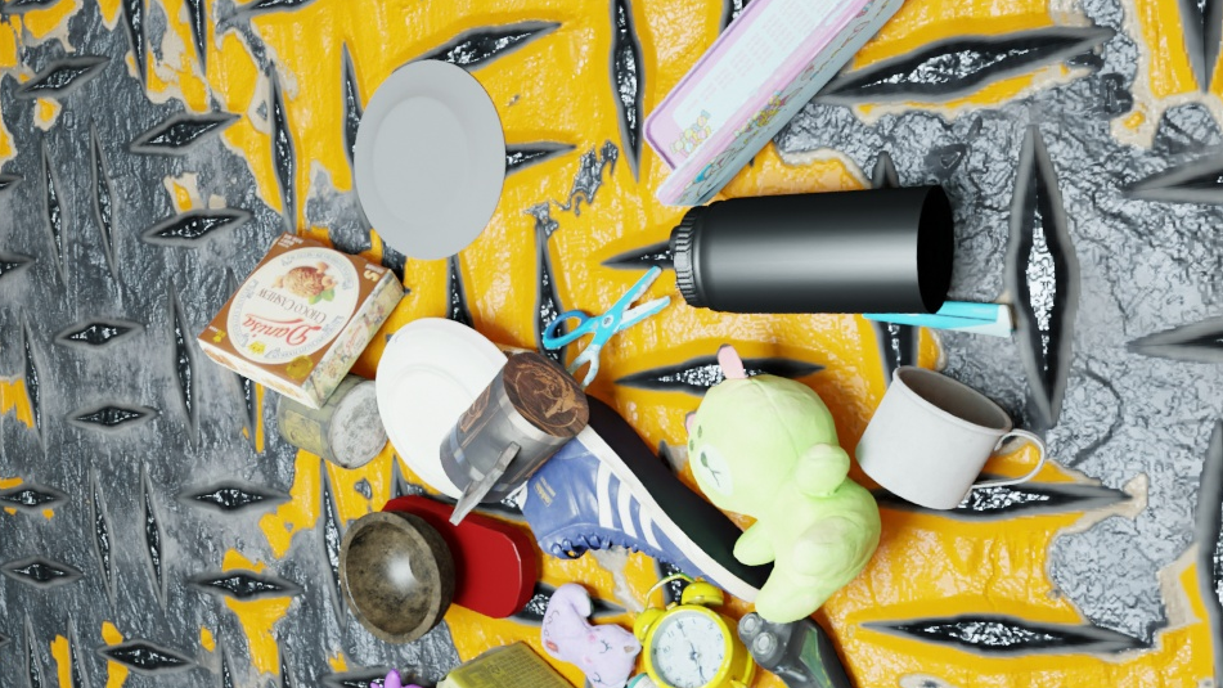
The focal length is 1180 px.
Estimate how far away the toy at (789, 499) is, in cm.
86.1
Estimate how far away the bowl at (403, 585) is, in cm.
107.7
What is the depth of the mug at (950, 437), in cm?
80.8
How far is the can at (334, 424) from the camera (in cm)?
113.8
